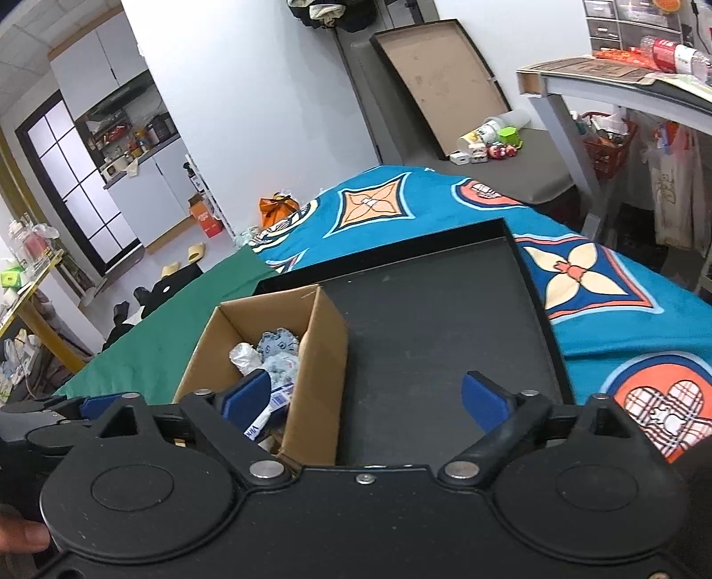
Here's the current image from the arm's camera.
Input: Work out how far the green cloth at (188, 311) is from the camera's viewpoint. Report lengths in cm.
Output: ~60.1 centimeters
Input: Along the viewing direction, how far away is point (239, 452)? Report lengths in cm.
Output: ~6.1 centimeters
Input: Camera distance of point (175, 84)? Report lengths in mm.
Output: ~1092 millimeters
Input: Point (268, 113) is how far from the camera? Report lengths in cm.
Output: ~136.1 centimeters
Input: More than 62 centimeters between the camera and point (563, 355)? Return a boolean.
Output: false
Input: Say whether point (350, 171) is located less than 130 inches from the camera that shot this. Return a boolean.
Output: true
